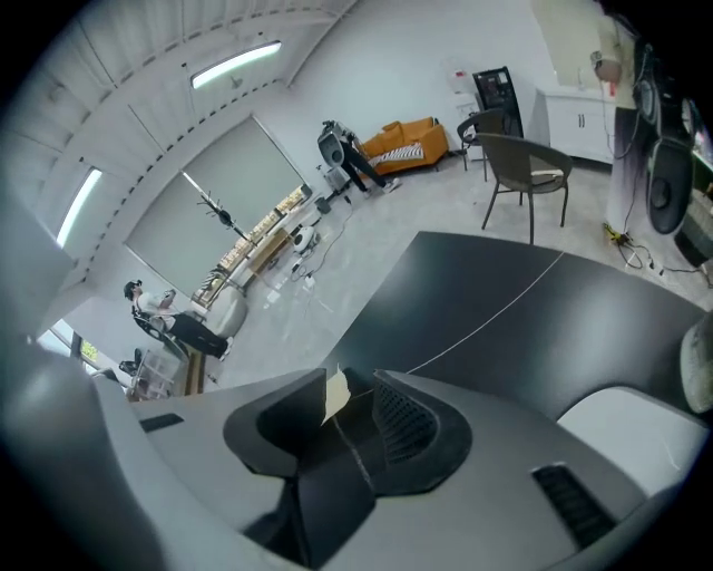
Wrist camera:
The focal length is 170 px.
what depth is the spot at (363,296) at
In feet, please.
4.2 feet.

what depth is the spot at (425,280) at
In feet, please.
0.5 feet.

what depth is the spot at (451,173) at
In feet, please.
5.5 feet.

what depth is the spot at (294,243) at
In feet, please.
7.7 feet.

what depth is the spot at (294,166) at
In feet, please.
9.6 feet.

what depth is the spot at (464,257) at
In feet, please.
0.5 feet.

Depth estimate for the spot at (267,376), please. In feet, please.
4.3 feet.

